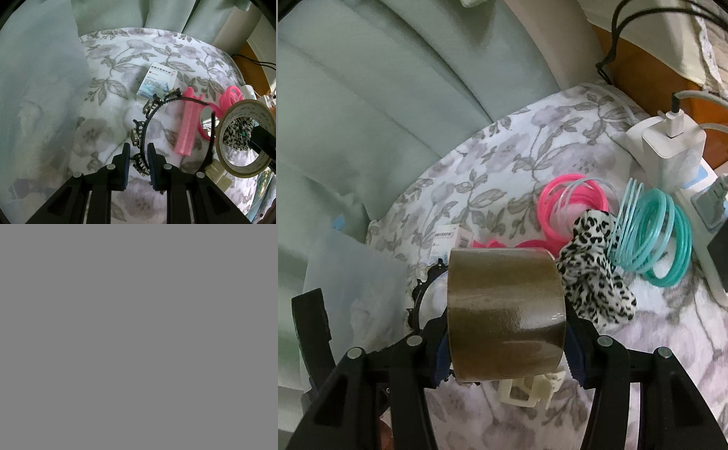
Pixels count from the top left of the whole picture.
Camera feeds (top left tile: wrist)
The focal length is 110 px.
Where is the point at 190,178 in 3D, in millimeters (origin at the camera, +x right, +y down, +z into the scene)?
(38, 47, 61)

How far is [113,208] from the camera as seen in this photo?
0.110 m

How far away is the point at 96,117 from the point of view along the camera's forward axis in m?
0.160

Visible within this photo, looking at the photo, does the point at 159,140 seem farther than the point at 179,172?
Yes

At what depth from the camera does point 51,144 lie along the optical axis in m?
0.095

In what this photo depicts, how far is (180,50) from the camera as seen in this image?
0.225 metres

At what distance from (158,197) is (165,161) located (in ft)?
0.282

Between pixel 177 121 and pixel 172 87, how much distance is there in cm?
5.2

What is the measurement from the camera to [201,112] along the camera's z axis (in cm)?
16.6

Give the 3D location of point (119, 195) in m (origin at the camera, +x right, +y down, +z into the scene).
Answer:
(-0.026, 0.116, 0.119)

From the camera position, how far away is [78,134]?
0.492ft

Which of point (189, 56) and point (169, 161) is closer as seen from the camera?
point (169, 161)

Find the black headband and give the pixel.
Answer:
[147,124]

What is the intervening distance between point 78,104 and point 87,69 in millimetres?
60

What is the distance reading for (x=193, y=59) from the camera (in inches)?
8.51

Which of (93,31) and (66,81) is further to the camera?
(93,31)

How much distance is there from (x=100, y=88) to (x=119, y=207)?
0.193 metres

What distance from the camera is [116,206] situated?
111 millimetres
